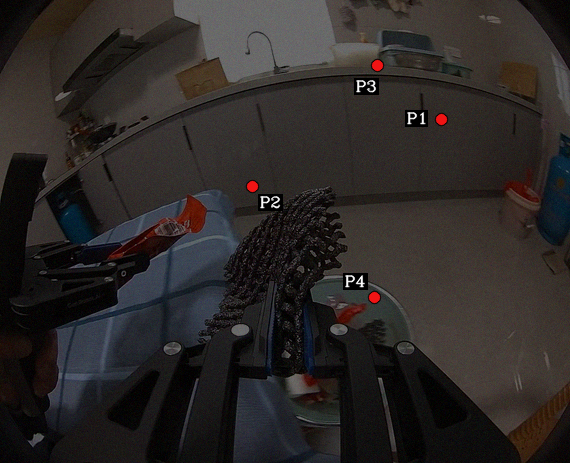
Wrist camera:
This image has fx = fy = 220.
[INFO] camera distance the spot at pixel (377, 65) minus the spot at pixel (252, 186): -449 mm
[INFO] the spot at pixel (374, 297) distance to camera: 306 mm
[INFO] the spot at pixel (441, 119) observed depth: 829 mm
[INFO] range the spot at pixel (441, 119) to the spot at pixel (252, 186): 1142 mm
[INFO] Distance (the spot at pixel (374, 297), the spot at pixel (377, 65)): 1085 mm
